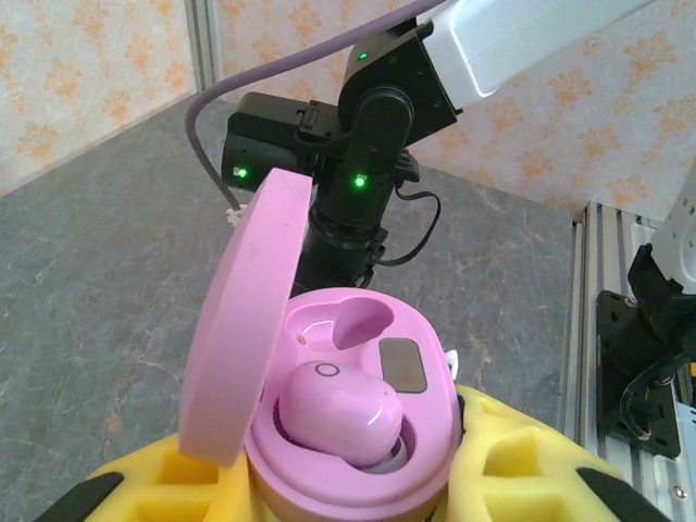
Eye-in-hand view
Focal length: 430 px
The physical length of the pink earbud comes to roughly 0.02 m.
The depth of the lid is 0.05 m.
